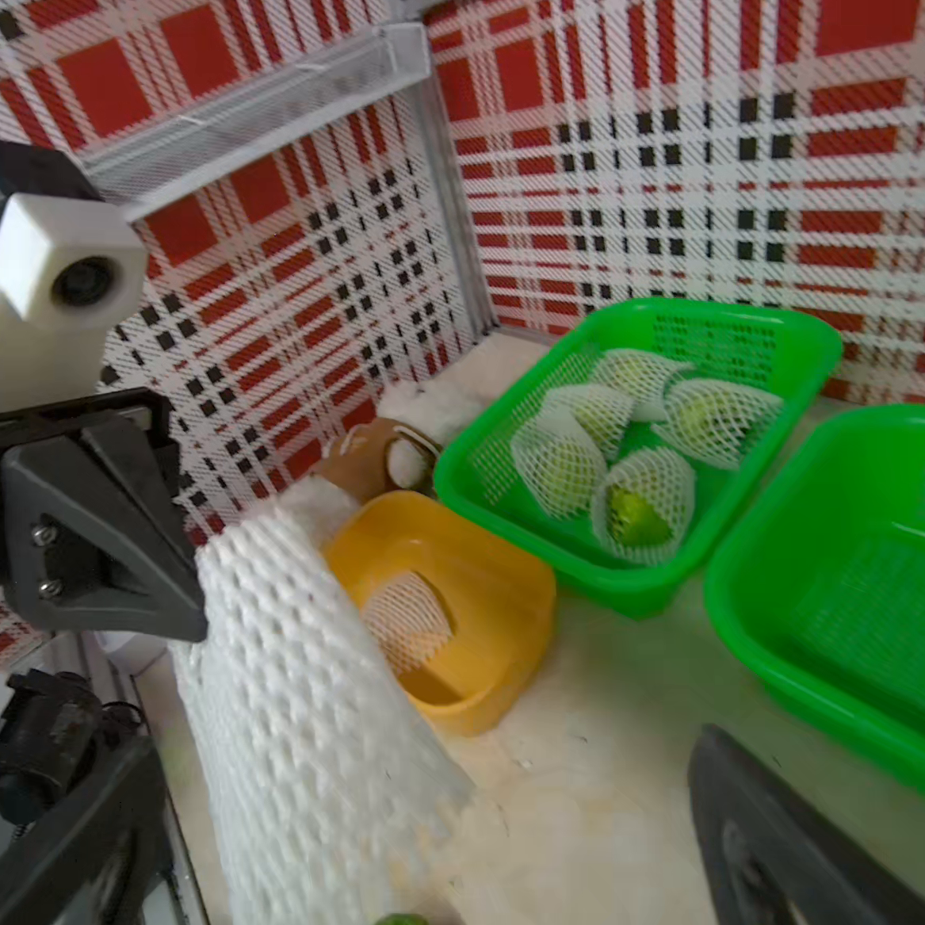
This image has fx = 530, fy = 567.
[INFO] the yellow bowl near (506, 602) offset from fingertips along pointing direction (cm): 34.5
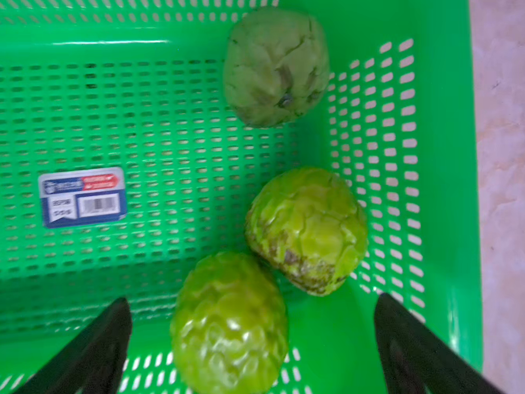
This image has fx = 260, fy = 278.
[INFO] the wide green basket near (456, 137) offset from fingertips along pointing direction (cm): 4.5
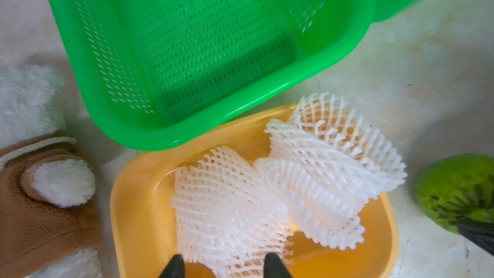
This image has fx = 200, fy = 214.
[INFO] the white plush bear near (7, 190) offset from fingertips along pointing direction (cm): 8.2
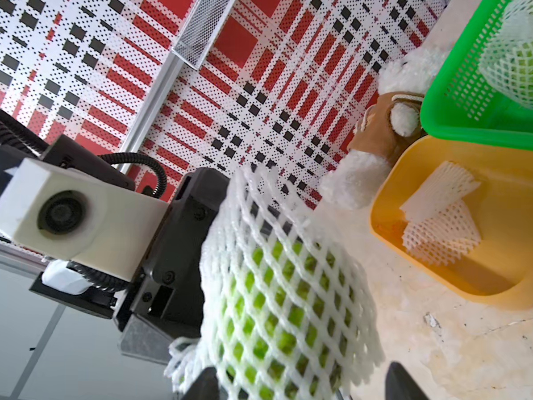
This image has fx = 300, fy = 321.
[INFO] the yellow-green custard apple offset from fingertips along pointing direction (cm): 2.4
